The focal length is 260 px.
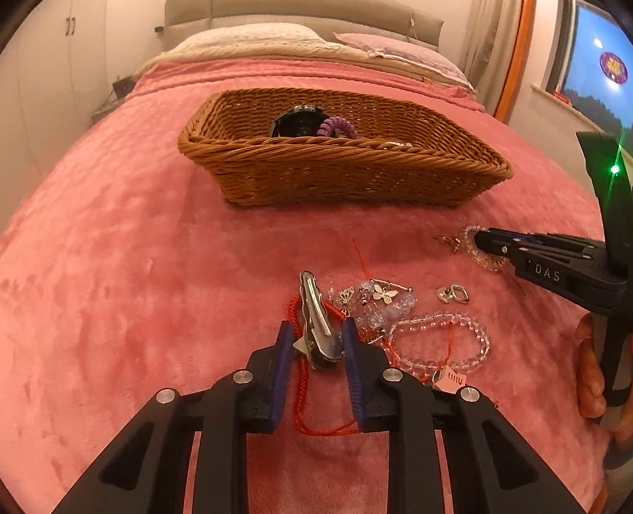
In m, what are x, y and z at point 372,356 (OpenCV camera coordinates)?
(0.021, 0.037, 0.088)

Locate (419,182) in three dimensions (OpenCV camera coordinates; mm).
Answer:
(83, -60, 188)

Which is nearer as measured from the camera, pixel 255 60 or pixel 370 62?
pixel 255 60

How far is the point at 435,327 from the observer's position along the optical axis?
134 millimetres

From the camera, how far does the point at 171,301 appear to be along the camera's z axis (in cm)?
12.7

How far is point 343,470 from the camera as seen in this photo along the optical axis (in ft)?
0.263

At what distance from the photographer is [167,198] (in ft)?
0.618

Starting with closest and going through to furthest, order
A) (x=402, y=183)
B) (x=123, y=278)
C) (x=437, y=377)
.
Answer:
(x=437, y=377) → (x=123, y=278) → (x=402, y=183)

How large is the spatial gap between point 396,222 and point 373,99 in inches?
7.55

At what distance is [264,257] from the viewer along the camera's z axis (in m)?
0.157

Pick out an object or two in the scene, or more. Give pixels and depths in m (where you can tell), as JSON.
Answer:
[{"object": "clear bead bracelet", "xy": [444, 344]}, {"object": "red braided cord", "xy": [296, 323]}, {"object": "silver hair clip", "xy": [315, 315], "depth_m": 0.124}, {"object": "butterfly charm", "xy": [382, 294], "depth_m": 0.146}]

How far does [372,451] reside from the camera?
0.285ft

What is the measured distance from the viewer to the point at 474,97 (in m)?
1.083

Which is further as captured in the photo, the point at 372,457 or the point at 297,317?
the point at 297,317

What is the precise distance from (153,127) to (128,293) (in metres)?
0.345

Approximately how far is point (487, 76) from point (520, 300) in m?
2.281

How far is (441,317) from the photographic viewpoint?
0.139 metres

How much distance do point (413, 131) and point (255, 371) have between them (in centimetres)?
34.3
